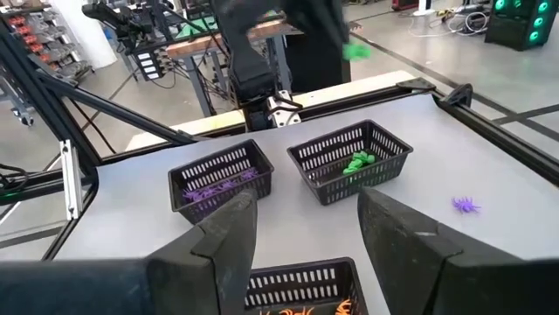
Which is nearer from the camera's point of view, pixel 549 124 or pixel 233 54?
pixel 233 54

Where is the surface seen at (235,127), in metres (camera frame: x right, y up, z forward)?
(-0.102, 0.067, 0.652)

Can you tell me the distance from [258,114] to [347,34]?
294 mm

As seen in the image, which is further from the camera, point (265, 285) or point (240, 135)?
point (240, 135)

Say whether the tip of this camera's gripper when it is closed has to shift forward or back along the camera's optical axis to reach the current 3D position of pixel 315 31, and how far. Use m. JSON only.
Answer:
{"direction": "forward", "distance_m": 0.211}

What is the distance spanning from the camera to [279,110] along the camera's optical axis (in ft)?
1.983

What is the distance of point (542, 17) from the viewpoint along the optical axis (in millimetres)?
2547

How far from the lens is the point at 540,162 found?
15.03 inches

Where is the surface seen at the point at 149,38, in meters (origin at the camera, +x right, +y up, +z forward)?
(-0.831, 0.750, 1.796)

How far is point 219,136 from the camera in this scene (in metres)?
0.655

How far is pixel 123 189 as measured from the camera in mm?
553

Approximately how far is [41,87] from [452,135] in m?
0.717

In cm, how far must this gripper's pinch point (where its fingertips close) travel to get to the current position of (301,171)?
31.7

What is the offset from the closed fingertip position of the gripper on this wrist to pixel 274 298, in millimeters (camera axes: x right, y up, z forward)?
(-16, -134, 191)

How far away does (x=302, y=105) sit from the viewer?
2.231ft

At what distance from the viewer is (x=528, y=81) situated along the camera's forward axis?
86.94 inches

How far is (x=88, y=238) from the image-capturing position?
0.459m

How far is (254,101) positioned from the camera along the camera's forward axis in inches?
22.09

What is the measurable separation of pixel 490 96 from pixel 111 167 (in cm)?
255.0

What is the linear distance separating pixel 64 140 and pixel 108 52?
4.701 m

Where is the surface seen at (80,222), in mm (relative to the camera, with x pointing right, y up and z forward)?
(-353, -118, 497)

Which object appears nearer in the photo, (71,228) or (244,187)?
(244,187)

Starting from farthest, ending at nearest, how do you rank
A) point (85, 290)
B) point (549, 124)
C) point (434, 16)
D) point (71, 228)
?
1. point (434, 16)
2. point (549, 124)
3. point (71, 228)
4. point (85, 290)

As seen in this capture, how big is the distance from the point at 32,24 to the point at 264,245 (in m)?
4.994

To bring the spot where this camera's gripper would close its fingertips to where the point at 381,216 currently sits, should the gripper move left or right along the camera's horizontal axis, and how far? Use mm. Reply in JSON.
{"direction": "right", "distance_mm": 20}

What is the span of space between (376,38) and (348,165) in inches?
156.34

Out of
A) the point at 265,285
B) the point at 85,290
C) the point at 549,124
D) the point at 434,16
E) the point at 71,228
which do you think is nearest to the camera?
the point at 85,290
